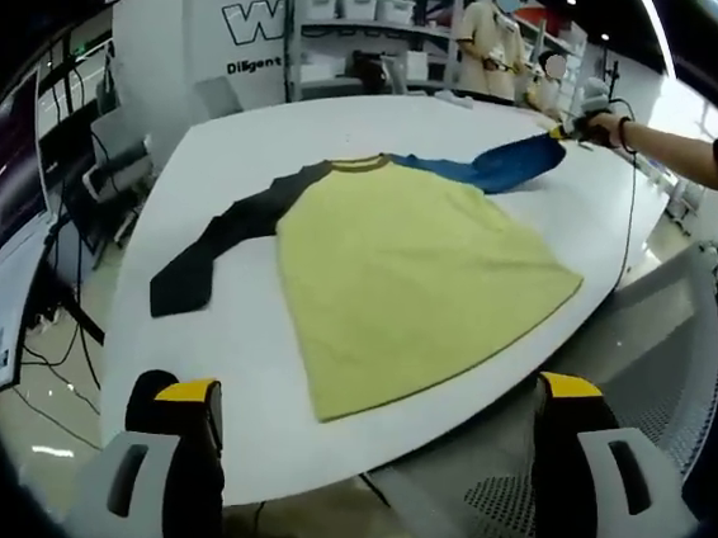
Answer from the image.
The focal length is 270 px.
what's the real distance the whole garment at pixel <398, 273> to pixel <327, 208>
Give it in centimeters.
around 15.4 cm

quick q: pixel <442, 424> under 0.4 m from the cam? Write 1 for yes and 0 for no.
1

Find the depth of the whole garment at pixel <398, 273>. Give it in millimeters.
around 303 mm

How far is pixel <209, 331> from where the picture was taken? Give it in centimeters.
around 24.6 cm

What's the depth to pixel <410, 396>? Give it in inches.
around 8.2 in

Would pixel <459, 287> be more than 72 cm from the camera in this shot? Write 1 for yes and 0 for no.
0

